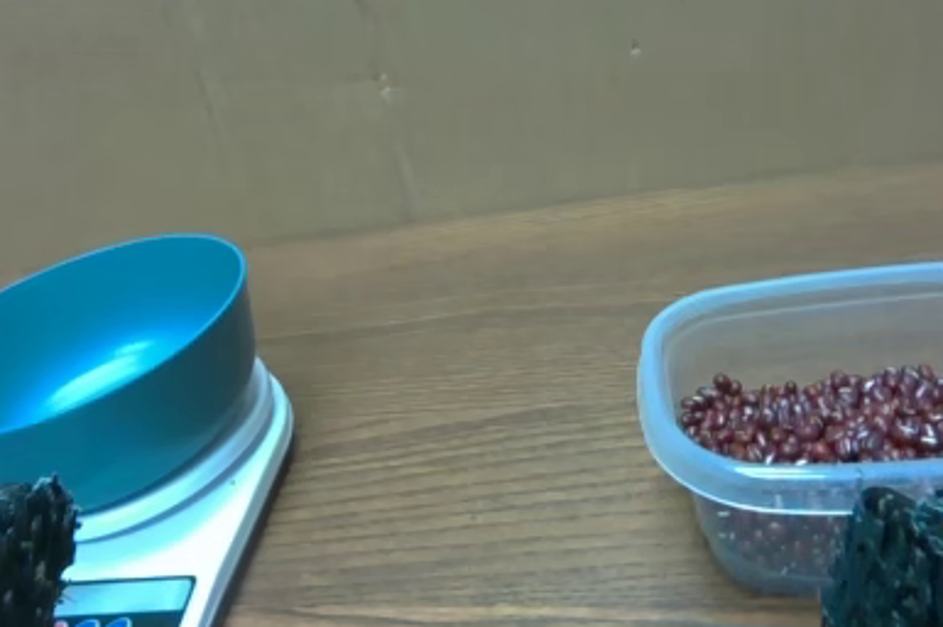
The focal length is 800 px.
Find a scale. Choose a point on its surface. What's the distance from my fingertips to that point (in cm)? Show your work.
Where the fingertips would meet: pixel (459, 526), depth ≈ 9.5 cm
Scale: pixel (165, 542), depth ≈ 34.1 cm
Ahead = object depth - fingertip depth = 34.1 - 9.5 = 24.6 cm
Right of the fingertips ≈ -12.7 cm
Down from the fingertips ≈ 9.8 cm
Distance = √(ahead² + right² + down²) = √(24.6² + (-12.7)² + 9.8²) = 29.4 cm
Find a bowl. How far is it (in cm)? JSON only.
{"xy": [133, 397], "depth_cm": 31.7}
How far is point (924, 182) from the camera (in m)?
0.542
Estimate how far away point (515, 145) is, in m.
0.618
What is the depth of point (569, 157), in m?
0.616
